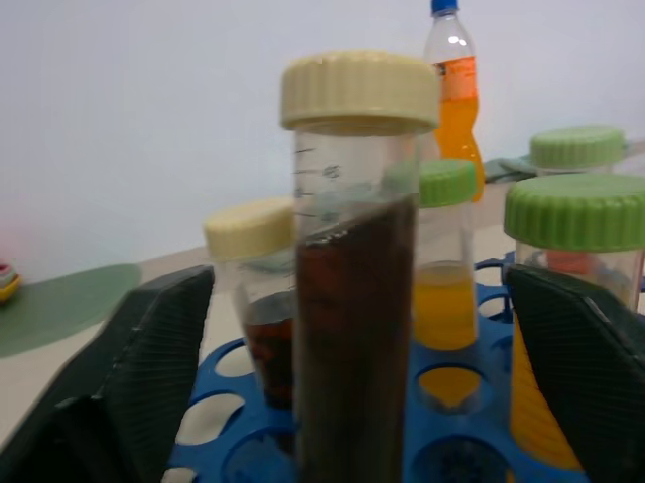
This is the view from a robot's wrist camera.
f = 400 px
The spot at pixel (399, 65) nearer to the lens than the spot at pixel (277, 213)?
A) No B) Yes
B
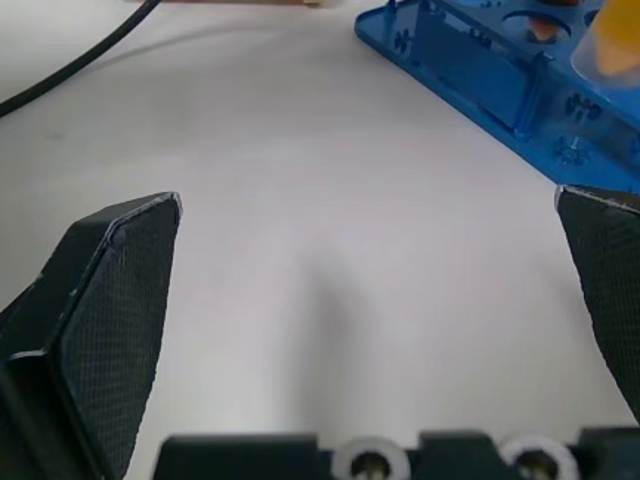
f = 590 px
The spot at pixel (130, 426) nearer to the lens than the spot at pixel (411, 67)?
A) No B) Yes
B
